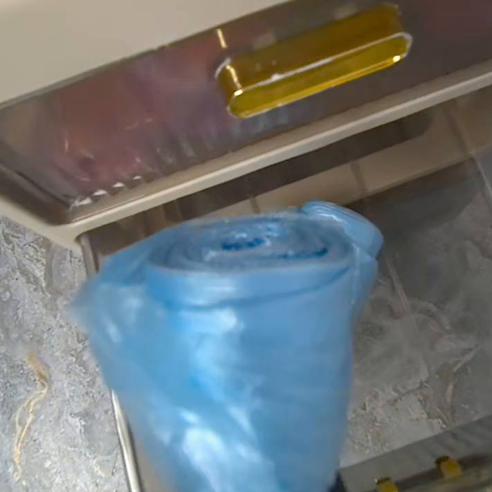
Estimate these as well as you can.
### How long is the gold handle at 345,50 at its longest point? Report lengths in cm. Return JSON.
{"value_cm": 4.8}

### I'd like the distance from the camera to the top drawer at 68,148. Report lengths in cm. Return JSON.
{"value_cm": 13.3}

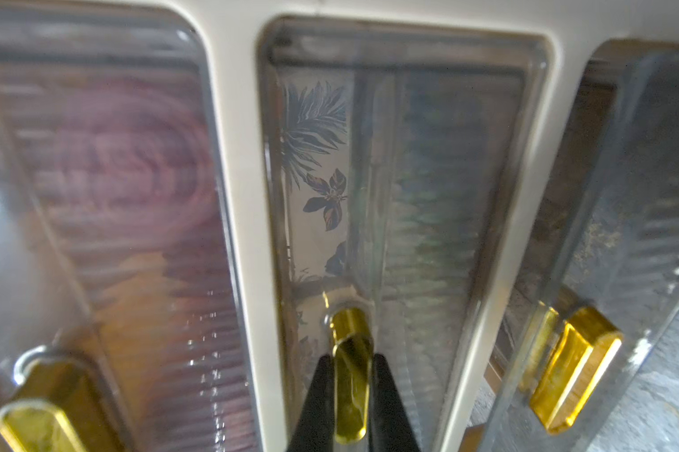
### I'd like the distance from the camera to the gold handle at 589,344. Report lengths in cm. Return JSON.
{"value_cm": 10.1}

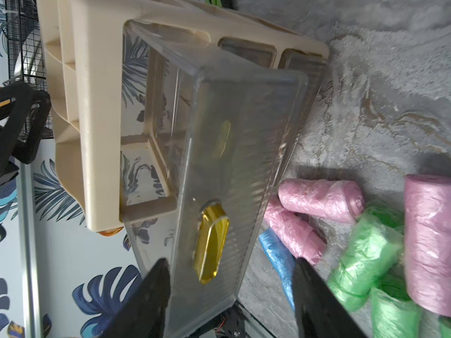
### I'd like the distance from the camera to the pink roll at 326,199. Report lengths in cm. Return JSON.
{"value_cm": 25.8}

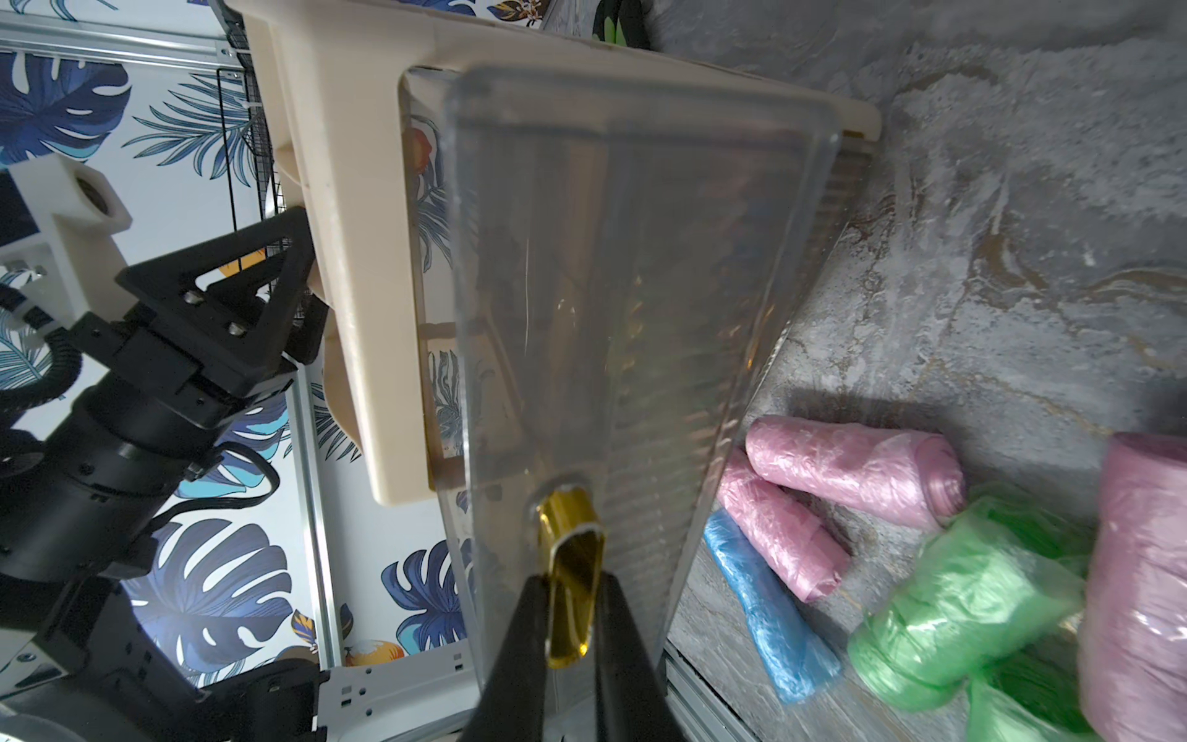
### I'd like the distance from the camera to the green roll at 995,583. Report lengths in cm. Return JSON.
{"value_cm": 16.1}

